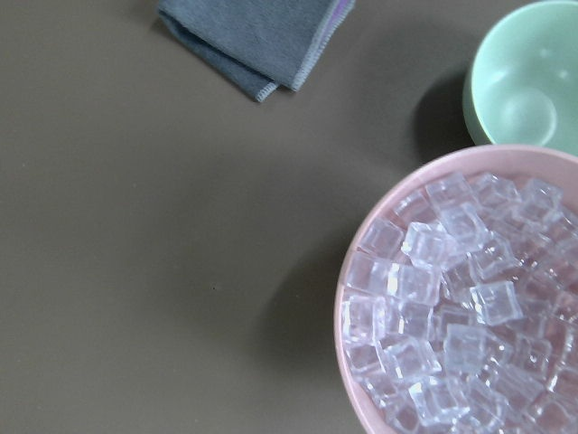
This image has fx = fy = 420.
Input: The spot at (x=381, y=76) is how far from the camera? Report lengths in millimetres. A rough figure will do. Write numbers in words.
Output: three hundred forty millimetres
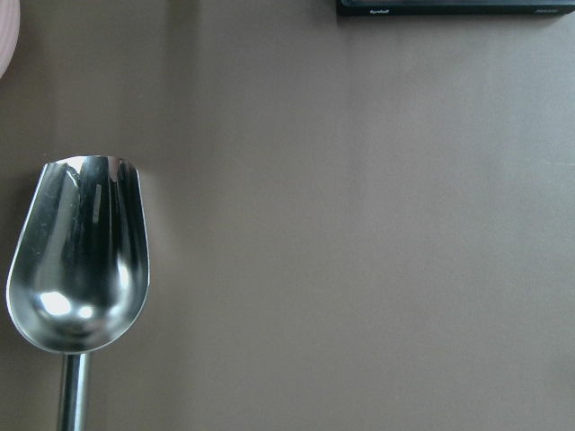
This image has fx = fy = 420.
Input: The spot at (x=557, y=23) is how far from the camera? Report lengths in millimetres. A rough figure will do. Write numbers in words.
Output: three hundred sixty-two millimetres
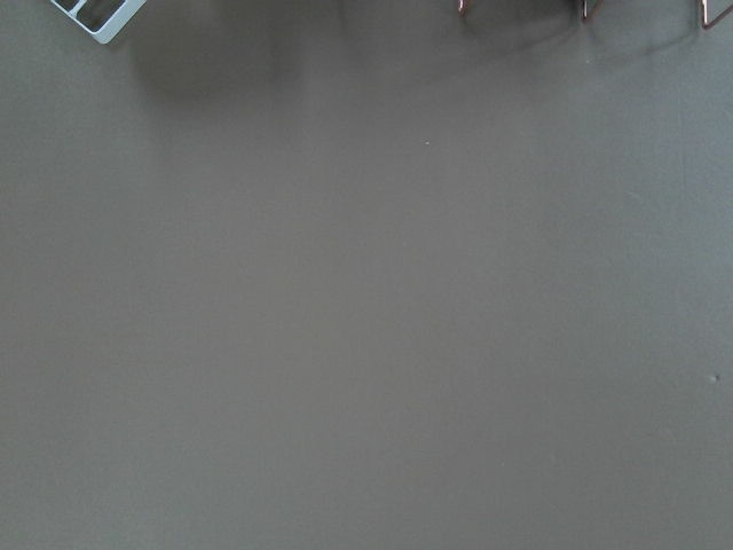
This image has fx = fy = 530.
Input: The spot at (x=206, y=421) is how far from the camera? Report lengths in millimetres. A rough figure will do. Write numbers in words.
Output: three hundred sixty-two millimetres
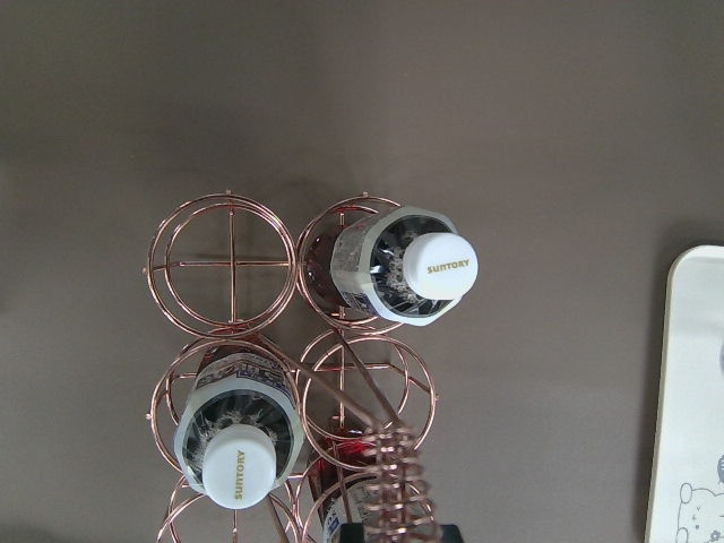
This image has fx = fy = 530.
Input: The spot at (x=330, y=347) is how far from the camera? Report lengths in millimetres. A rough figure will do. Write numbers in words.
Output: four hundred forty-four millimetres
